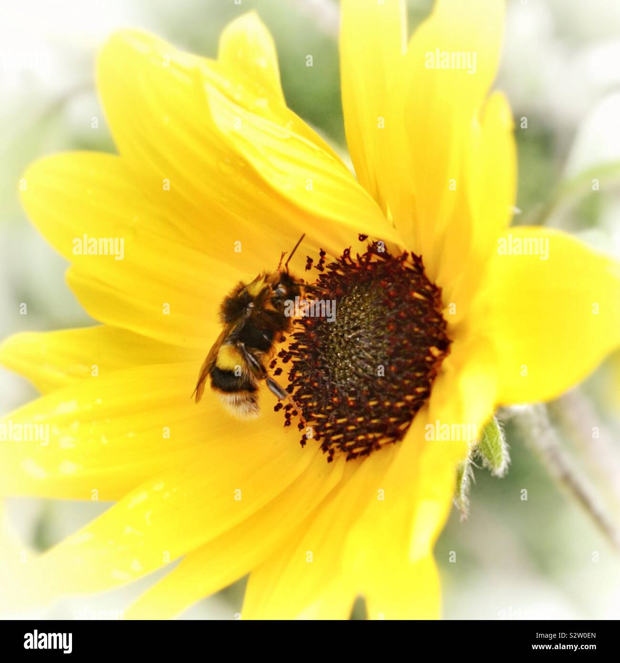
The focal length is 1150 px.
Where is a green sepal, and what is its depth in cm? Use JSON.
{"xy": [493, 448], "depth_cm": 11.8}
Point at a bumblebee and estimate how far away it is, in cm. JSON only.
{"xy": [251, 339], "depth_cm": 12.7}
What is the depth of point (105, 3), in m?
0.148
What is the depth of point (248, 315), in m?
0.126
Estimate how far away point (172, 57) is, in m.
0.123
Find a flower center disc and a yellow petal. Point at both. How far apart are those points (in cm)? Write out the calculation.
Flower center disc: pixel (364, 351), depth ≈ 13.0 cm
Yellow petal: pixel (211, 154), depth ≈ 12.9 cm
Offset in the image plane ≈ 2.8 cm
Depth offset = 13.0 - 12.9 = 0.1 cm
Distance = √(offset in the image plane² + depth offset²) = √(2.8² + 0.1²) = 2.8 cm
